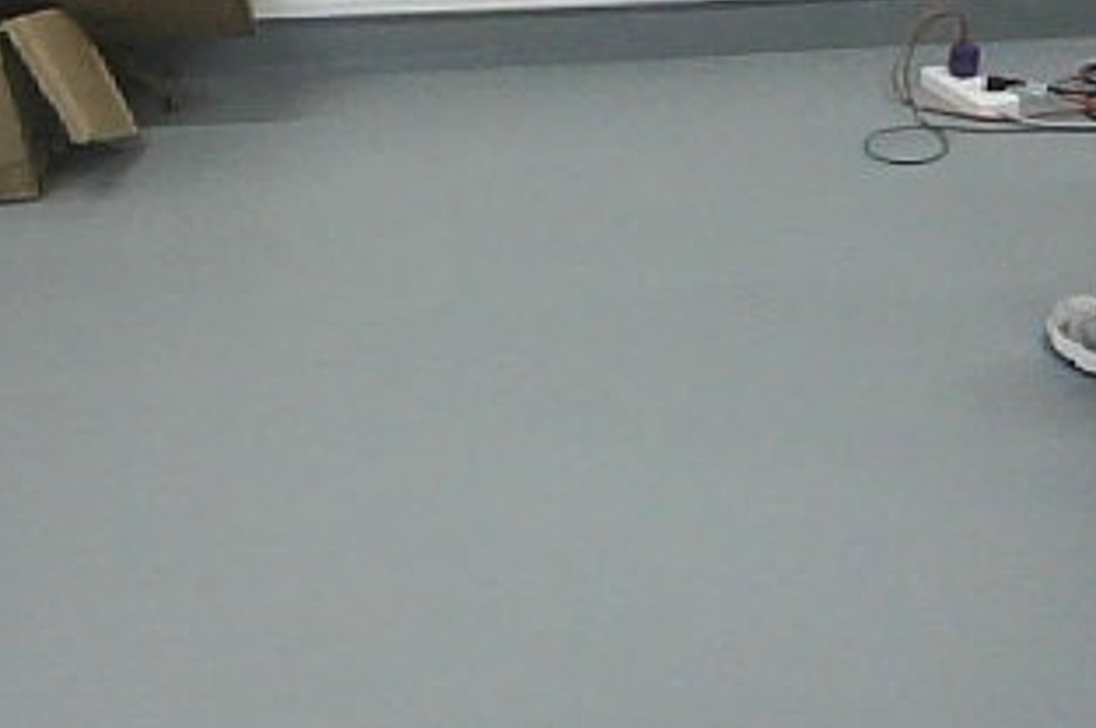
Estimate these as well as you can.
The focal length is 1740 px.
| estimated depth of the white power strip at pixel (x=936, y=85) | 298.8 centimeters |
